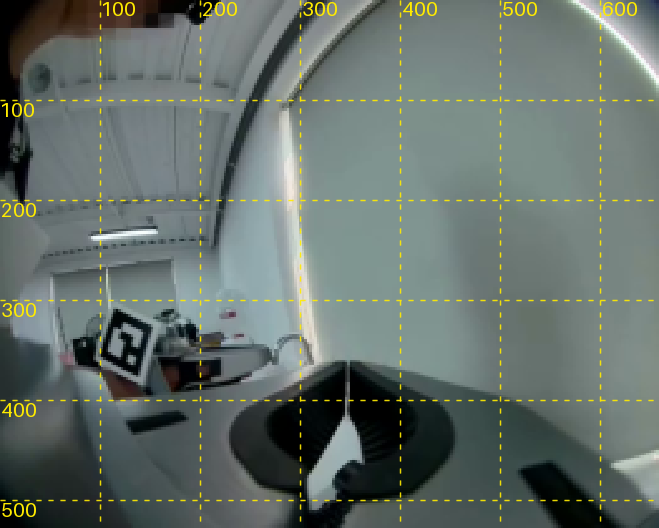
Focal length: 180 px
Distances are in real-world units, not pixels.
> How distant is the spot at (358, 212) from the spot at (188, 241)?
~179 inches.
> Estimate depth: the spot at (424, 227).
~19 inches.
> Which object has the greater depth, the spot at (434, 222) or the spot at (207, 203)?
The spot at (207, 203).
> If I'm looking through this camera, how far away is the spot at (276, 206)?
~39 inches.
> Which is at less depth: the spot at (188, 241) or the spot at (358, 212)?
The spot at (358, 212).
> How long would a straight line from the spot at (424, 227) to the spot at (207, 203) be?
~128 inches.
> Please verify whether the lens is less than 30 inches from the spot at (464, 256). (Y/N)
Y.
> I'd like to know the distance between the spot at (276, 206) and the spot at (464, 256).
~37 inches.
